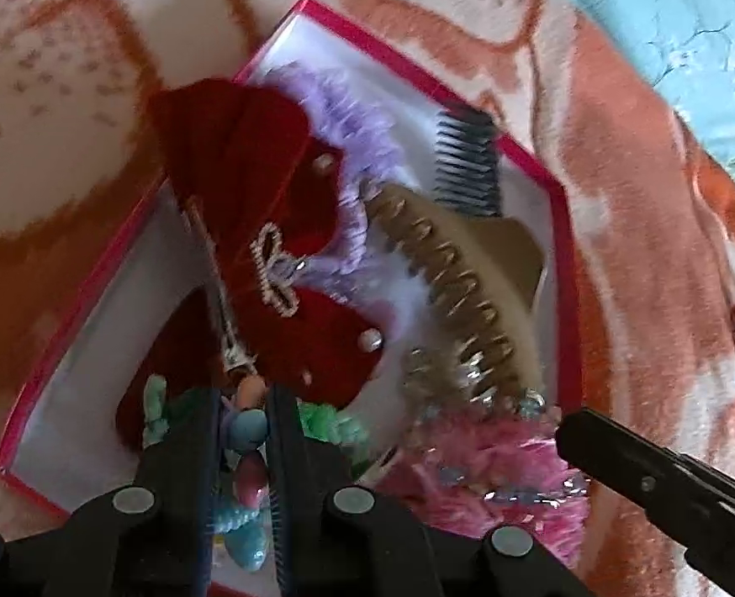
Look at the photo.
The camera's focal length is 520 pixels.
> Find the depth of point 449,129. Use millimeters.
roughly 279 mm
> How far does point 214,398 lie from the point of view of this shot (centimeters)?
roughly 10.9 cm
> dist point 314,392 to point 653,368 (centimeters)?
roughly 29.5 cm
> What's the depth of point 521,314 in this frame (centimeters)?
roughly 21.6 cm
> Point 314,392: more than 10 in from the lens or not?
no
